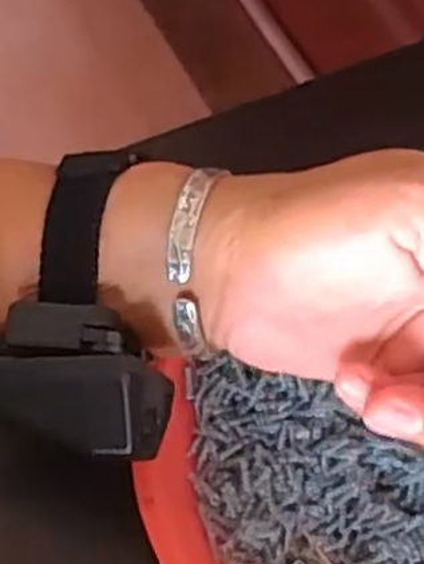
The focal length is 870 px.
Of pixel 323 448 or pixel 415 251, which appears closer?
pixel 415 251

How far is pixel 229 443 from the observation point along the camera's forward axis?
32.1cm

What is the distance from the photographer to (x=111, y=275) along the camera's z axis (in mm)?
268

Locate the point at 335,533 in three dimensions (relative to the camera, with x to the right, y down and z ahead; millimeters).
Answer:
(45, 91, 310)

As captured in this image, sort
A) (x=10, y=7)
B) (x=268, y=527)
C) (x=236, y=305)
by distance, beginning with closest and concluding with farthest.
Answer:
(x=236, y=305)
(x=268, y=527)
(x=10, y=7)

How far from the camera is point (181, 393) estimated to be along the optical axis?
32.3cm

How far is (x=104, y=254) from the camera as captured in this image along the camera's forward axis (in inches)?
10.45

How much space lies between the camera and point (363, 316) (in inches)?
10.36

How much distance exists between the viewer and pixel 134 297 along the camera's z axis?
271mm

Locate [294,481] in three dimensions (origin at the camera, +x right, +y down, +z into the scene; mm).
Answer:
(30, 73, 316)

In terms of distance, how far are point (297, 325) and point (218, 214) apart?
4.2 cm

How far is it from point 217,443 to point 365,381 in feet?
0.247

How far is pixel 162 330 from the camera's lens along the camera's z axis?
0.278 metres

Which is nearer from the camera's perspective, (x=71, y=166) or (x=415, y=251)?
(x=415, y=251)

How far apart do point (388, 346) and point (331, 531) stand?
0.254 feet

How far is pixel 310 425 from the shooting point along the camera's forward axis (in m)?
0.326

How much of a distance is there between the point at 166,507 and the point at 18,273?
9.5cm

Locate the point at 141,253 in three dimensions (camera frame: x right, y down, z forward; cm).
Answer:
(-2.2, -0.9, 26.7)

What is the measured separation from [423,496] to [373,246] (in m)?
0.125

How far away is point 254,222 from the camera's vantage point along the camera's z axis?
0.249 m

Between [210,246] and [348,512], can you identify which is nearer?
[210,246]

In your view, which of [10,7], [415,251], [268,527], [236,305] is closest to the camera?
[415,251]
